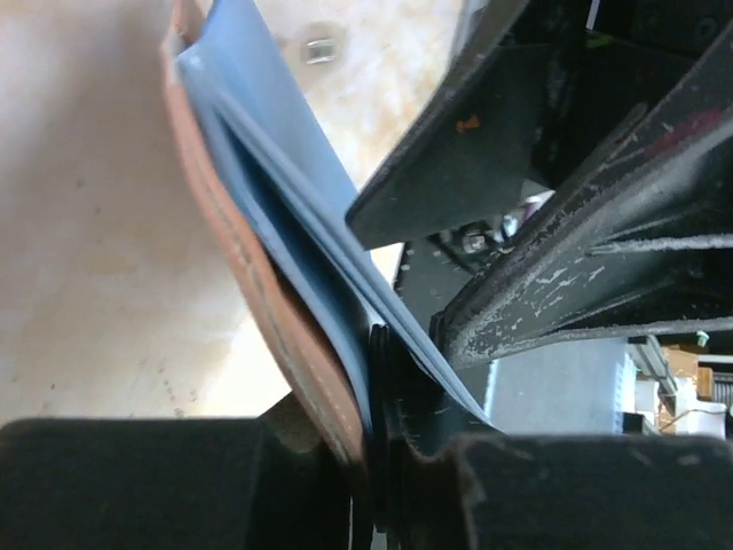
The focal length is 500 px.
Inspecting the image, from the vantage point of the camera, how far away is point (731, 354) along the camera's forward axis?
140.37 inches

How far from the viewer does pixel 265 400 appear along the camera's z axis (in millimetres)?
91

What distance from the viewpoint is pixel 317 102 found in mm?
233

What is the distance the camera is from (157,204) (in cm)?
16.8

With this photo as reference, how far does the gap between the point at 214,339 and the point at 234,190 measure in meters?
0.116

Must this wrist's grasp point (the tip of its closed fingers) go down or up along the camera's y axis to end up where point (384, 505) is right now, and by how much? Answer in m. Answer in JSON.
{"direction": "down", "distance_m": 0.017}

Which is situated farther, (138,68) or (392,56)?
(392,56)

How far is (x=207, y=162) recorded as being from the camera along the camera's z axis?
0.079m

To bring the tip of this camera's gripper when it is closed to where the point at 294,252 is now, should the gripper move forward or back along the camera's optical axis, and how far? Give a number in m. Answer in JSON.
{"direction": "back", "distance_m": 0.064}

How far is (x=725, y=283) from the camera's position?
116 mm

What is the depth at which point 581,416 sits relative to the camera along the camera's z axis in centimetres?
50.5

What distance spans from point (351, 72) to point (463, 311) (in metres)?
0.194

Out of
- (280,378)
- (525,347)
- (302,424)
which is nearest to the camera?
(302,424)

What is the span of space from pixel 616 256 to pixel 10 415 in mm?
157

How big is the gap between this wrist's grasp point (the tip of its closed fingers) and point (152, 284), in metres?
0.076

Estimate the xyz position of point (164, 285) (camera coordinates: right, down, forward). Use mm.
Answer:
(-69, 4, 169)

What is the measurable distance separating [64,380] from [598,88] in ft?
0.574

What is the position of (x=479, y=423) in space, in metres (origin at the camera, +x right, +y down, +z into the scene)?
(0.019, 0.025, 0.084)

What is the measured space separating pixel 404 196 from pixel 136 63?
105mm

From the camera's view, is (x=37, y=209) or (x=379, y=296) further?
(x=37, y=209)

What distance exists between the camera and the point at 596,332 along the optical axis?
0.360ft

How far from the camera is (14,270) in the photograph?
135mm

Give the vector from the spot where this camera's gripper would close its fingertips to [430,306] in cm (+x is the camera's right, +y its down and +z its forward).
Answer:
(3.7, -0.1, 14.7)

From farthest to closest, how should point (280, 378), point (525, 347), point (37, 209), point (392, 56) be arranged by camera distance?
point (392, 56) > point (280, 378) > point (37, 209) > point (525, 347)

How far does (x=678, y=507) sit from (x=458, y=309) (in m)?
0.066

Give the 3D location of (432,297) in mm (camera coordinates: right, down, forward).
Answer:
(39, 13, 298)

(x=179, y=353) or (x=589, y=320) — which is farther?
(x=179, y=353)
